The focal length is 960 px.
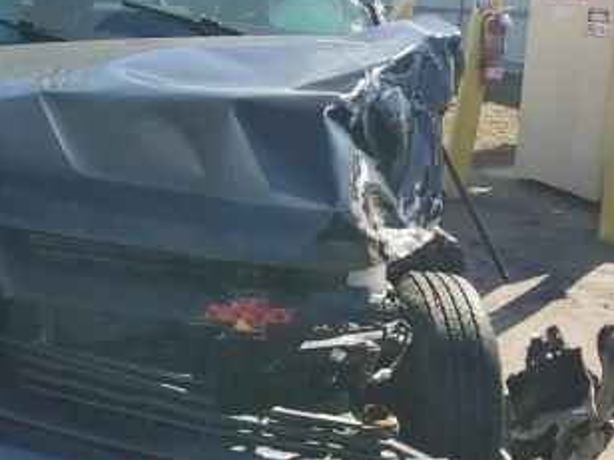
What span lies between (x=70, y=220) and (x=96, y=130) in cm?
26

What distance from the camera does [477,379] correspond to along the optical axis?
2526 millimetres

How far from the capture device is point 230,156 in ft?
7.10

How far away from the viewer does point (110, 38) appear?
11.1 feet

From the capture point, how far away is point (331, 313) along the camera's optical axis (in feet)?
7.15

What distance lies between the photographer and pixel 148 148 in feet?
6.99

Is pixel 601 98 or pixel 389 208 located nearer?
pixel 389 208

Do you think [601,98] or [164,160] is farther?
[601,98]

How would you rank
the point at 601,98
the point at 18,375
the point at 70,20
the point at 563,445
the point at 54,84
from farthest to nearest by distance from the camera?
the point at 601,98, the point at 70,20, the point at 563,445, the point at 54,84, the point at 18,375

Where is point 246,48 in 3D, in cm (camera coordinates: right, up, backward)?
(-19, 55, -293)

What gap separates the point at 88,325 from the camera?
83.4 inches

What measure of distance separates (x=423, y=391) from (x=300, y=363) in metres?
0.49

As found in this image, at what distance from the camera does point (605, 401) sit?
3.22 metres

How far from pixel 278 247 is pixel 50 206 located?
1.63 feet

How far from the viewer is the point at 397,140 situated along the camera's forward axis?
2.62m

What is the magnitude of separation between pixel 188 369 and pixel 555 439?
4.15 feet

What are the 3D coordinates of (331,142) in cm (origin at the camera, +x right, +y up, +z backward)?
(6, 20, -228)

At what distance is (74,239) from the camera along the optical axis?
2.04m

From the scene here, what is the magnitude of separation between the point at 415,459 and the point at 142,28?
6.65ft

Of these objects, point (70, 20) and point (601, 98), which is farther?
point (601, 98)

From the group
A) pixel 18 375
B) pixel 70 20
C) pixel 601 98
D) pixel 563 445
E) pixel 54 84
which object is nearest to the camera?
pixel 18 375

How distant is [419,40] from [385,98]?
0.68 meters

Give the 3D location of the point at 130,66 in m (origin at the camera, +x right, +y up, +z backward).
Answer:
(-0.48, 0.44, -2.57)
